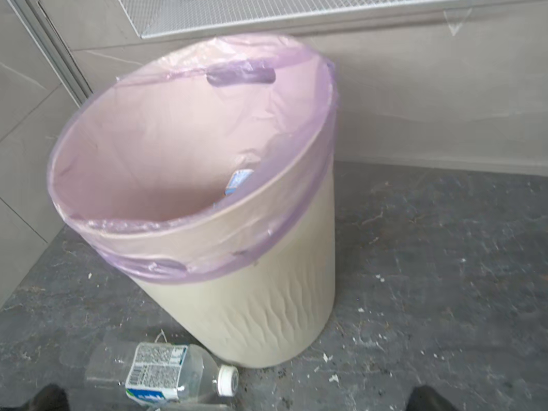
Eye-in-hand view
### How far should the white-capped bottle located at (158,373) move left/right, up/down and forward/back, in the camera's frame, to reach where the white cap located at (227,381) is? [centimetres] Use signs: + is right and up and forward.
(8.2, -0.5, -1.0)

### Which vertical direction in the frame gets the bin located at (227,107) over to the white-capped bottle?
down

